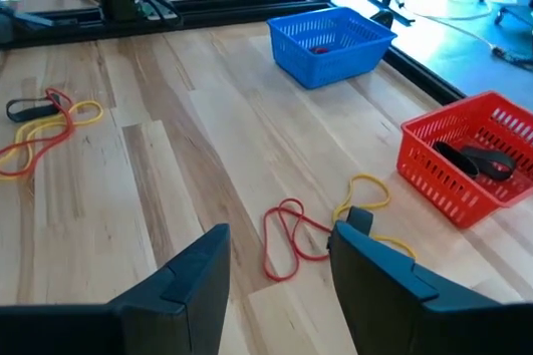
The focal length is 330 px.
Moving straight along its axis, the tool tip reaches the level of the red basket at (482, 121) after 0.28m.
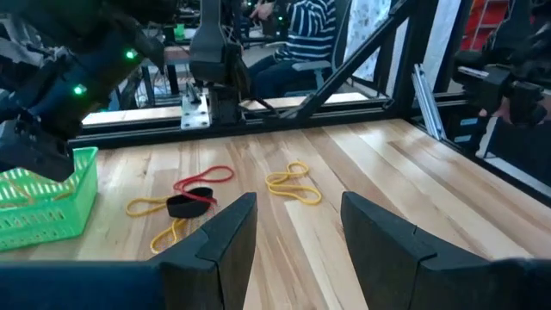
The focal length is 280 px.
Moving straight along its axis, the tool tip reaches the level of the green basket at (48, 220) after 0.14m.
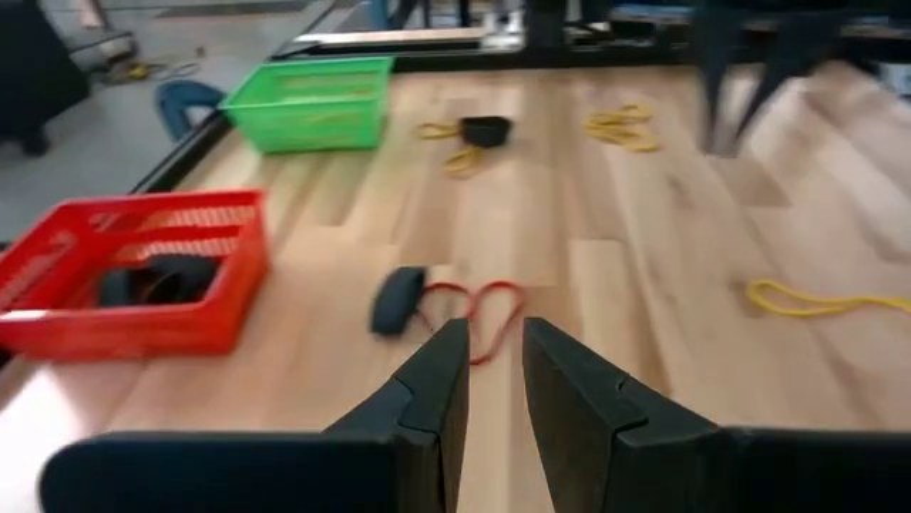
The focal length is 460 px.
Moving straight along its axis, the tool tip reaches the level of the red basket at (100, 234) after 0.22m.
